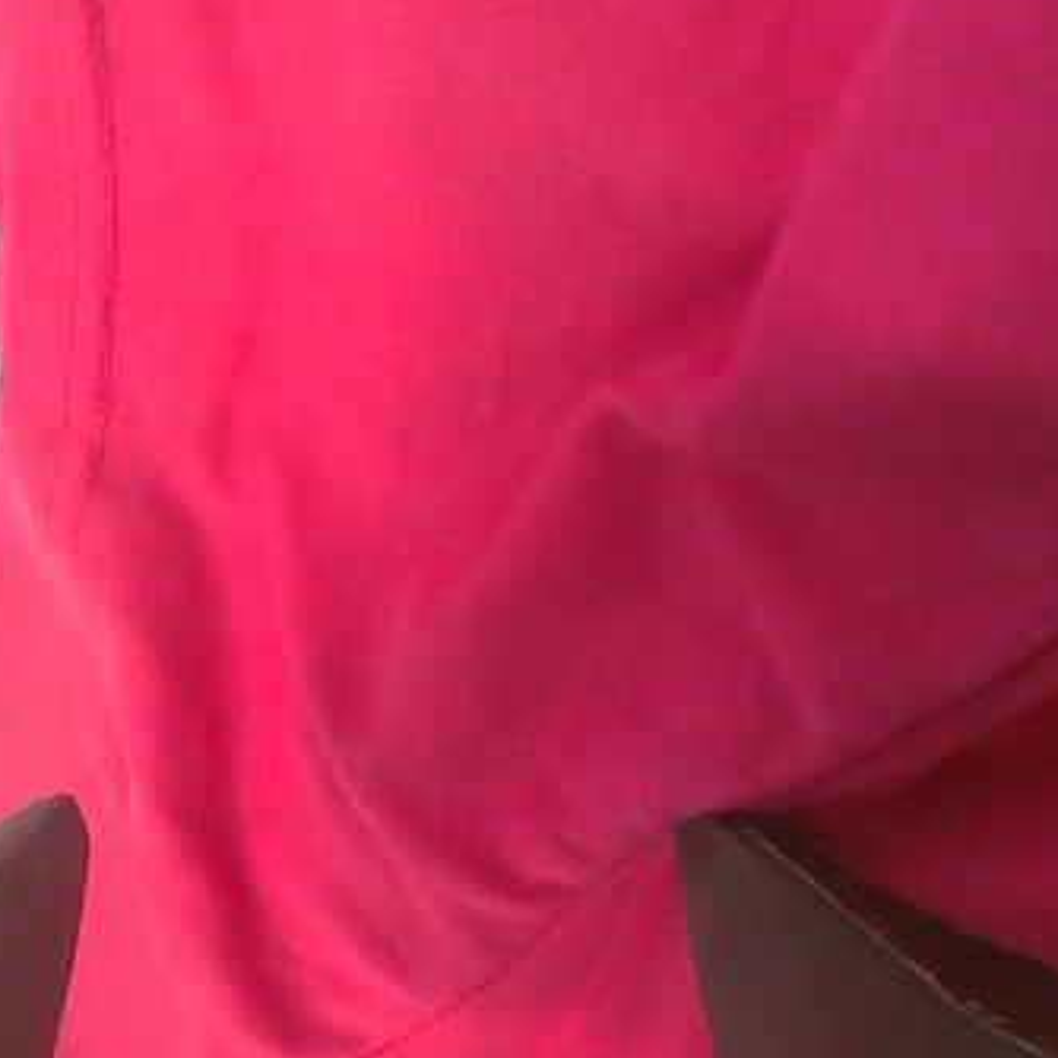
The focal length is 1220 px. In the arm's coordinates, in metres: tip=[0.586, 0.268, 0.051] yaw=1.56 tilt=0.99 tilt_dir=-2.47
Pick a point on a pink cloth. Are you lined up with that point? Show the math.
Pink cloth: at (612, 381)
Going straight down, the gripper lands at: (437, 778)
Error right in the picture ≈ 0.019 m
Error up in the picture ≈ 0.048 m
Picture right, in the arm's axes = (cos(yaw), sin(yaw)) = (cos(1.56), sin(1.56)) = (0.011, 1.000)
Picture up, in the arm's axes = (-sin(yaw), cos(yaw)) = (-1.000, 0.011)
Move = error right × picture right + error up × picture up = 0.019 × (0.011, 1.000) + 0.048 × (-1.000, 0.011) = (-0.048, 0.020) m
Goal = tip + move = (0.586, 0.268) + (-0.048, 0.020) = (0.538, 0.288) m
Length of the move = √((-0.048)² + 0.020²) = 0.052 m
Lined up (within 0.02 m)? 0.052 ≥ 0.02, so no
